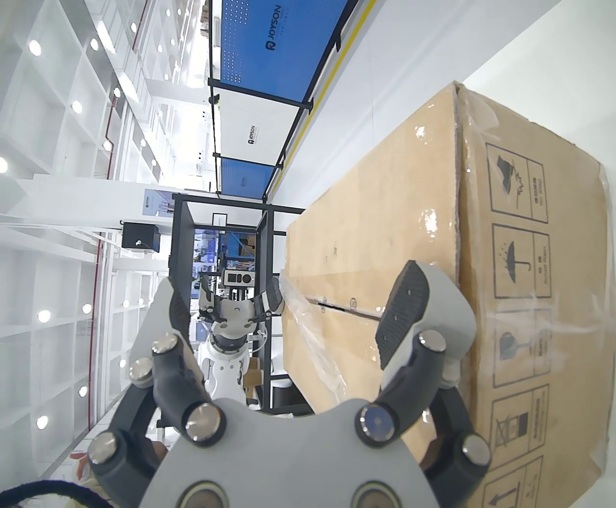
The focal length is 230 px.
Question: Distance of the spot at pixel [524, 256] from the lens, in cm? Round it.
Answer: I'd estimate 10 cm.

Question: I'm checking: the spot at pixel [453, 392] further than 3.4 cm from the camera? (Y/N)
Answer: Y

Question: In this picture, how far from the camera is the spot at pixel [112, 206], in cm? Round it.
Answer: The camera is 313 cm from the spot at pixel [112, 206].

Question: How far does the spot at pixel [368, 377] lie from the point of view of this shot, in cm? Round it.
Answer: It's 16 cm away.

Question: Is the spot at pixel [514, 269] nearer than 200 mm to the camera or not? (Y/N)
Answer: Y

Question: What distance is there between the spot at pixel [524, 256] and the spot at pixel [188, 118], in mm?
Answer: approx 6252 mm

